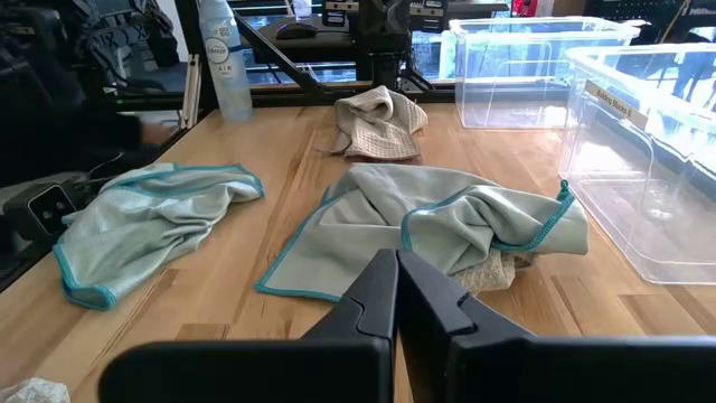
Input: Relative to the gripper, how far over to the left or right is the teal towel located at 148,219?
Output: 23.6 cm left.
Input: The teal towel located at 148,219 — depth?
Output: 37.2 cm.
